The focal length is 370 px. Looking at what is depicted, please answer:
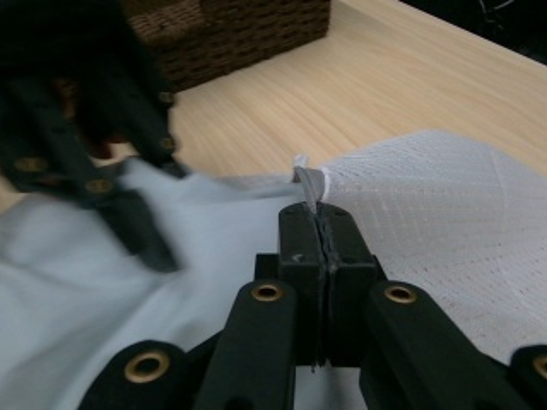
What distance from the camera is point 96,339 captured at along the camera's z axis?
196 millimetres

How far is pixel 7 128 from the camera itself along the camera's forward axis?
0.13 m

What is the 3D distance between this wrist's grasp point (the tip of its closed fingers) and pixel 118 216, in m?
0.08

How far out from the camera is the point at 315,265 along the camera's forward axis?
0.251 ft

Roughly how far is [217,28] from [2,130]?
265mm

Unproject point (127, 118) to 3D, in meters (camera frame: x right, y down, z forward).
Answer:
(-0.066, -0.039, 0.168)

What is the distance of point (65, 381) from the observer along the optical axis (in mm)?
188

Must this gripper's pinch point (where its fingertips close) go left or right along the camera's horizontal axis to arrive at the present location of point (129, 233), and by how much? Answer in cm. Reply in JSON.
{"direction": "left", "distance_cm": 6.7}

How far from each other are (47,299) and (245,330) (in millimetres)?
190

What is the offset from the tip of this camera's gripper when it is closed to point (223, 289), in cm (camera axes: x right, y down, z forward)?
(-3.5, 3.6, 7.5)

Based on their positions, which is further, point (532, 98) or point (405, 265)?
point (532, 98)

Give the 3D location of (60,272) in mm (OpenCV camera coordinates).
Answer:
(-121, 38, 211)

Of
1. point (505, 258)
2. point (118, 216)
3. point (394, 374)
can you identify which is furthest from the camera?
point (505, 258)

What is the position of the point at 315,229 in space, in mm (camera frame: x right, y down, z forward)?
(11, 6, 93)

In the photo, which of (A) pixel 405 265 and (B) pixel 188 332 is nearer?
(B) pixel 188 332

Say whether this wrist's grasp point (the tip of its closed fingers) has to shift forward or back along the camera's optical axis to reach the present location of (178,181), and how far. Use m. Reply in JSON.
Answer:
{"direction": "forward", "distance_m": 0.065}

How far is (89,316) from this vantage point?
0.20 meters

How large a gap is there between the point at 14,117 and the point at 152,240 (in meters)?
0.07

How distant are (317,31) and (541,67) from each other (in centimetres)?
23.2

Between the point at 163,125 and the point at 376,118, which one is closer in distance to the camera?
the point at 163,125

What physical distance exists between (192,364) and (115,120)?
145 millimetres

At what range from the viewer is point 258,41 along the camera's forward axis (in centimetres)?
38.2

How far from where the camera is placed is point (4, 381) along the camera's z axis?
18.6cm

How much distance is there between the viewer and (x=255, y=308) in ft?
0.22

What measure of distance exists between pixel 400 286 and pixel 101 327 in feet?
0.59

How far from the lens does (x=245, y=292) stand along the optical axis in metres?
0.07

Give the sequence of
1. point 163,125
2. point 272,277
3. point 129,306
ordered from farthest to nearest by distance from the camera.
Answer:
point 129,306 > point 163,125 > point 272,277
